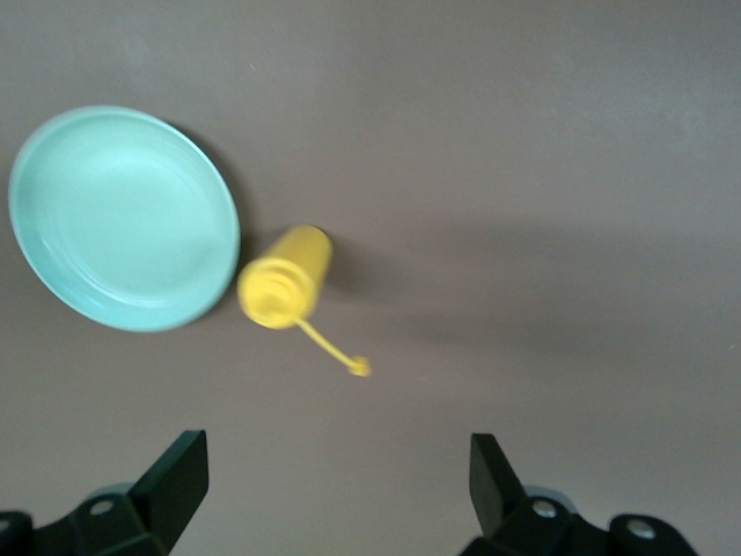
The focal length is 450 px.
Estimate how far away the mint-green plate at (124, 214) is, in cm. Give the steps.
Actual size ≈ 20.6 cm
Edge pixels: (36, 131), (211, 305)
Size in pixels = √((211 - 36)² + (305 - 131)²) = 247 px
Depth = focal length × actual size / size in pixels = 450 × 20.6 / 247 = 37.5 cm
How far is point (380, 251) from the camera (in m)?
0.427
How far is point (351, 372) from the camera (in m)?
0.465
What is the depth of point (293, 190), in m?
0.412
